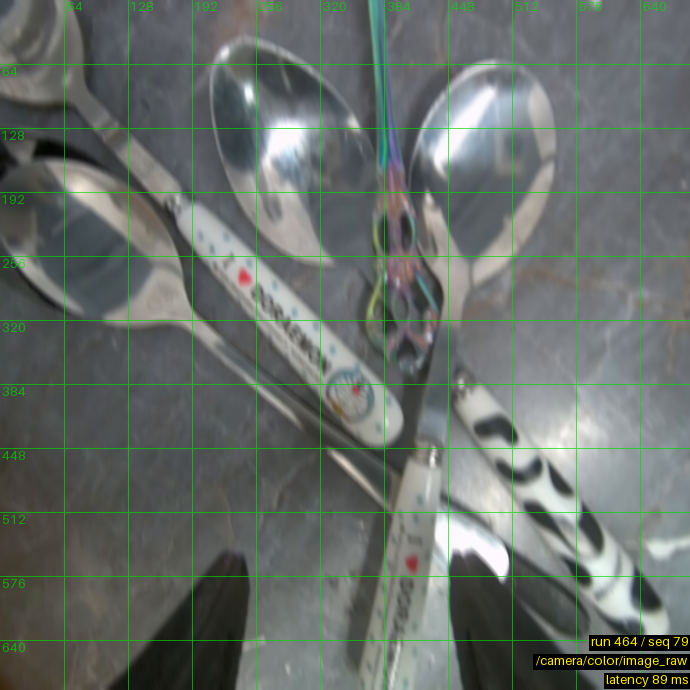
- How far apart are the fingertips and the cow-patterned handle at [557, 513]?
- 2.3 inches
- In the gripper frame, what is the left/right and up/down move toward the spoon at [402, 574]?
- Right: 0.6 inches and down: 0.4 inches
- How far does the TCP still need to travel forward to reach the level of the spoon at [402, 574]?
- 0.2 inches
